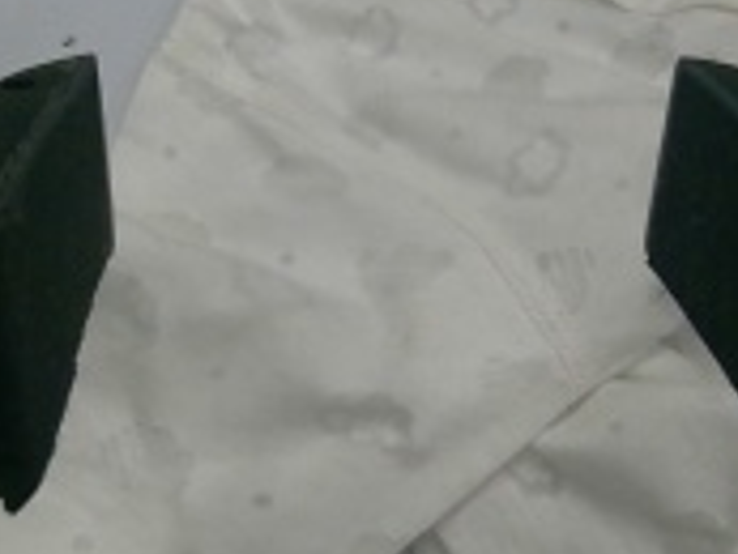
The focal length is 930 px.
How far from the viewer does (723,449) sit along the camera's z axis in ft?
0.710

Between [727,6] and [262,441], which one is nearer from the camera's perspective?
[262,441]

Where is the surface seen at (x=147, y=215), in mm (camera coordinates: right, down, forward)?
(-54, -15, 220)

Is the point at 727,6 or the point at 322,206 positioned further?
the point at 727,6

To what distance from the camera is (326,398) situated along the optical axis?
20.9 cm

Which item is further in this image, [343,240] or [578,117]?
[578,117]

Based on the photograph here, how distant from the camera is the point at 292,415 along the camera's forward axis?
0.206 meters

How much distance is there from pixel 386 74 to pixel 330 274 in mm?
61

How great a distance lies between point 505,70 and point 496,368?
8.7 centimetres

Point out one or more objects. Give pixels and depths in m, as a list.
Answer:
- shirt [381,257]: 0.226 m

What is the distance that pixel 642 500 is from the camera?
21.1 cm

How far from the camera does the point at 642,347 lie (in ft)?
0.740

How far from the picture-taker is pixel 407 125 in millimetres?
242

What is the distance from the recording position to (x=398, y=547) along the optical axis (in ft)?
0.650

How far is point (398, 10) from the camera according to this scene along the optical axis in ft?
0.843

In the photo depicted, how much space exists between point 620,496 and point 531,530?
0.023 m

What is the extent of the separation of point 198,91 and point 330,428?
0.311 feet

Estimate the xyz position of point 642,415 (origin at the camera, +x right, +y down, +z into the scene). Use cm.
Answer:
(6.2, 3.1, 21.8)
